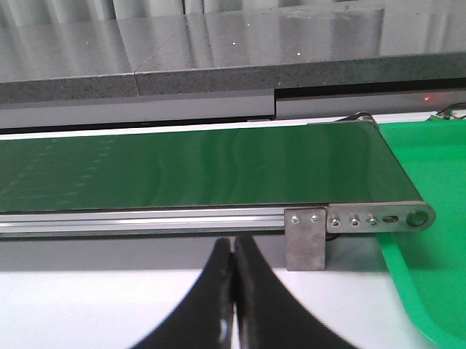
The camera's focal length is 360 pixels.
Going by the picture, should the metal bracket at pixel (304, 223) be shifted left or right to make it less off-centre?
left

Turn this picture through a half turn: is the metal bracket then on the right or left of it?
left

